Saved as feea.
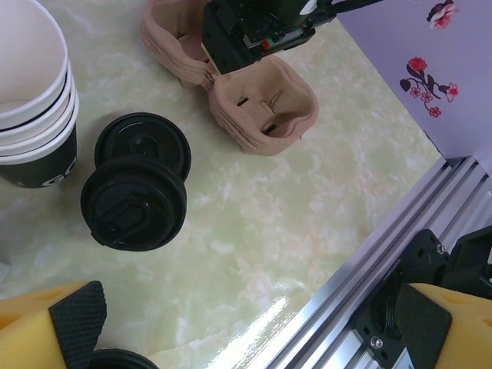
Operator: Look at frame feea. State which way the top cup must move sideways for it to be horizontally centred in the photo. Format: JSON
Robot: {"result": "right"}
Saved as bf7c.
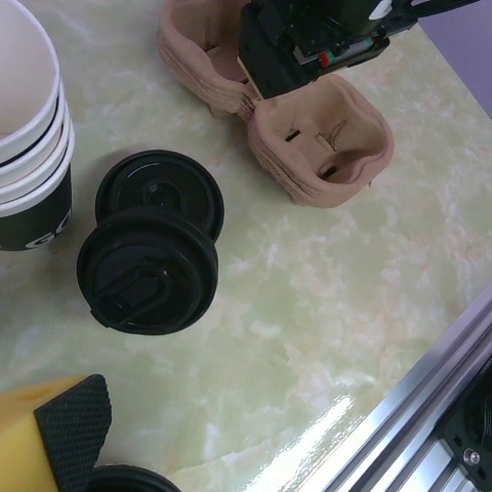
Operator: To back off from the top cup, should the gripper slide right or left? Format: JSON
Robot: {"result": "right"}
